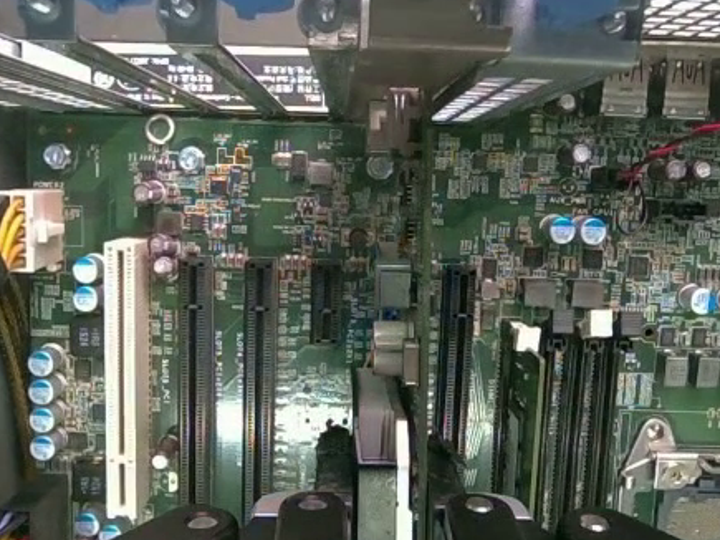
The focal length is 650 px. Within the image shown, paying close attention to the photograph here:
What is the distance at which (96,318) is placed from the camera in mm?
203

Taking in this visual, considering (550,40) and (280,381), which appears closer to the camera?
(550,40)

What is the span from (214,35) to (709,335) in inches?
7.32

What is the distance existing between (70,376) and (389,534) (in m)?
0.13

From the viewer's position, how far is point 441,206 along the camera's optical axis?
8.06 inches

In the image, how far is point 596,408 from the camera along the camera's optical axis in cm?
21.0

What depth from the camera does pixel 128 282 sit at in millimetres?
194

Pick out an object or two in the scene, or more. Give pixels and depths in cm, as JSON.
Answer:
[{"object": "motherboard", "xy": [270, 176], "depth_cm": 20.3}, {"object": "gpu", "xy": [383, 484], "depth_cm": 13.3}]

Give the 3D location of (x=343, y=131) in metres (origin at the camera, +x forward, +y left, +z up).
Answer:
(0.201, 0.005, 0.043)

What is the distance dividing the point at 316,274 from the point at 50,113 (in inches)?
3.79

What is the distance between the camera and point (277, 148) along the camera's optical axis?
0.663 feet

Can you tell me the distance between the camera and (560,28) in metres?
0.09

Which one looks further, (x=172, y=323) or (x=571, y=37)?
(x=172, y=323)

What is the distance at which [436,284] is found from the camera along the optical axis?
205 mm

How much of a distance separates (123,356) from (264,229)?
5.8cm

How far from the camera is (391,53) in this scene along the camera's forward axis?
0.10m

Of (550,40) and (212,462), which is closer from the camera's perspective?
(550,40)

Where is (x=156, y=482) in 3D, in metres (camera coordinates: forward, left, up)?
(0.214, 0.067, -0.069)
